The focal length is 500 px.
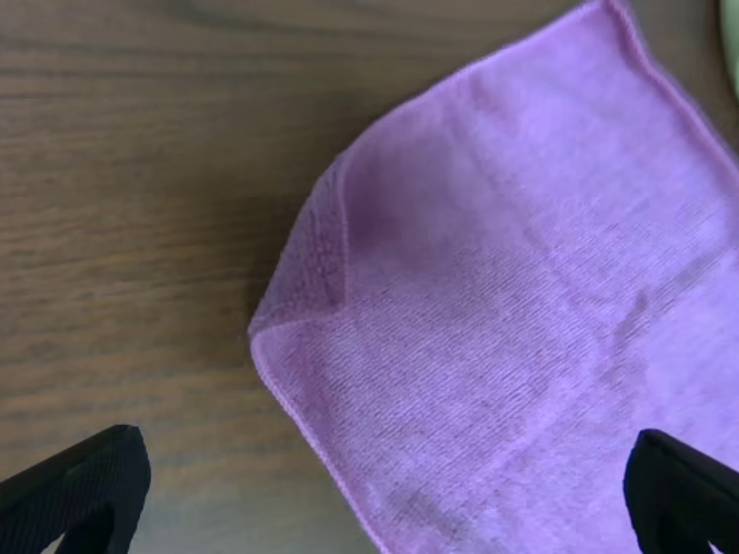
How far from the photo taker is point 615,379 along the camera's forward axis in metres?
0.255

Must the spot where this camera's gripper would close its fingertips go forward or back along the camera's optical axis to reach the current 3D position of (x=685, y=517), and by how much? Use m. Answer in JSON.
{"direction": "back", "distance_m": 0.019}

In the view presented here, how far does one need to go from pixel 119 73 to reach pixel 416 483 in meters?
0.233

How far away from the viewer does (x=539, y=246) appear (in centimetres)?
26.3

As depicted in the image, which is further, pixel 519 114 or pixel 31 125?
pixel 519 114

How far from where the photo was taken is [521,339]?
24.8cm

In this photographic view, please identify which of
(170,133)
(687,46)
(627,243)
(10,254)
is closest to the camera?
(10,254)

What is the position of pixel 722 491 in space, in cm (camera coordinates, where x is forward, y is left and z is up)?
(6.8, -5.0, -3.0)

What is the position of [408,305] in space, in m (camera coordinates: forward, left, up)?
(0.239, -0.019, -0.014)

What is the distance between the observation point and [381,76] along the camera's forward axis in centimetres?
26.7

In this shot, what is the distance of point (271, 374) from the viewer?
0.700 ft

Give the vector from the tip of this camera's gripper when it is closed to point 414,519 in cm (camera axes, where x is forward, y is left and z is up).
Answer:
(12.1, -1.8, -7.1)

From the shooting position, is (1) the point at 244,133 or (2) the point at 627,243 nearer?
(1) the point at 244,133

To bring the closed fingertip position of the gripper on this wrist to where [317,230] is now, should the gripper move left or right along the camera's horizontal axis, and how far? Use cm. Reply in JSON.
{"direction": "left", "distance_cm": 2.2}

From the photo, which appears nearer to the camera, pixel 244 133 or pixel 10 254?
pixel 10 254

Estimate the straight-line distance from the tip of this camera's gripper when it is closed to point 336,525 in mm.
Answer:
136

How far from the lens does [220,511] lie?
0.663 feet

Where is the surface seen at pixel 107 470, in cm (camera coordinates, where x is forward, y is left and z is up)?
(8.5, 4.4, -3.3)

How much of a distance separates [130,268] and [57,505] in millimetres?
159

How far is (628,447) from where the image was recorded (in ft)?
0.810

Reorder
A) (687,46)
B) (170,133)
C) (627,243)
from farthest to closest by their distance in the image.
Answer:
(687,46) → (627,243) → (170,133)

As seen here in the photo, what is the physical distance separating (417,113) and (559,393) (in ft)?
0.528

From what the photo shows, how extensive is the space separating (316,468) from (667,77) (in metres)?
0.317

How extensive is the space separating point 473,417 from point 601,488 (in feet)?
0.242

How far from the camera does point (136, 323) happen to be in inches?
8.33

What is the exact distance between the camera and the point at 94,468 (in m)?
0.081

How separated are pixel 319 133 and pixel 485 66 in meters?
0.108
